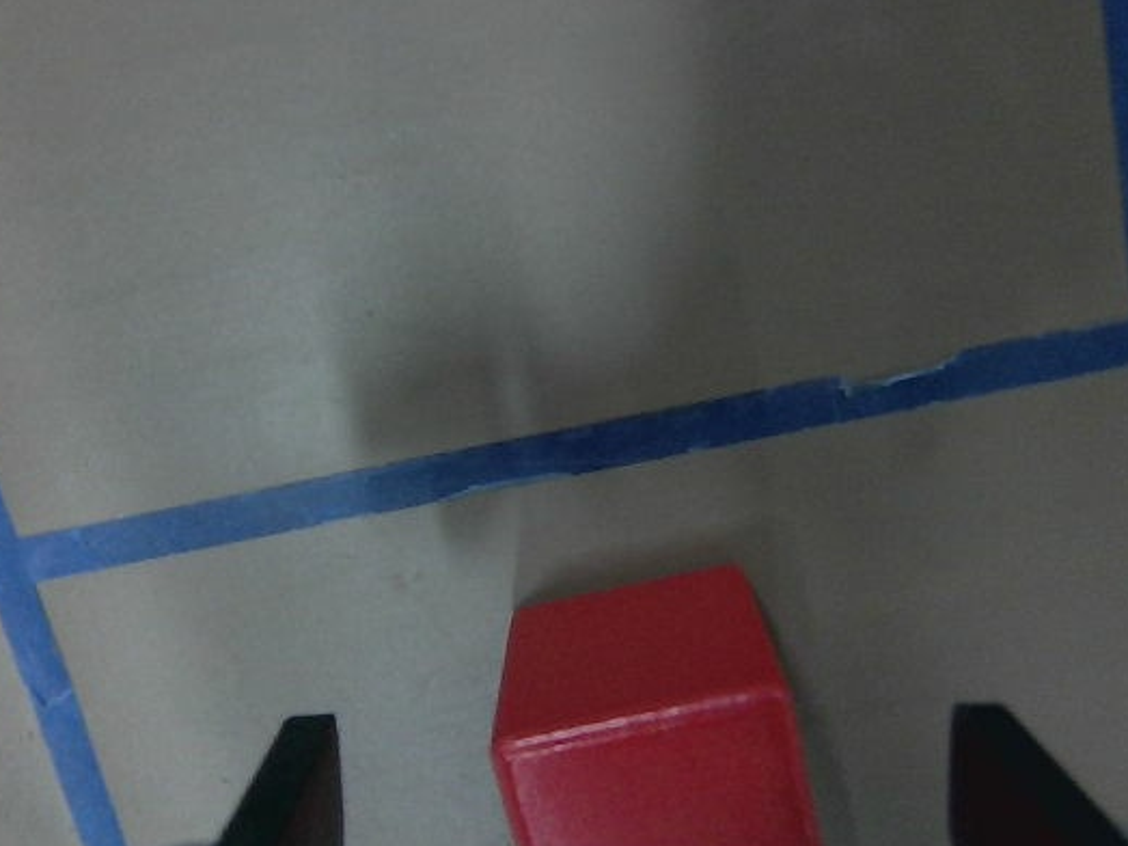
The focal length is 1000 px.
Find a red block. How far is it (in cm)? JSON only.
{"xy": [648, 756], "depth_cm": 16.6}
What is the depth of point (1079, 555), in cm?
20.2
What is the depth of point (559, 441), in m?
0.199
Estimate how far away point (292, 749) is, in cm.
13.4
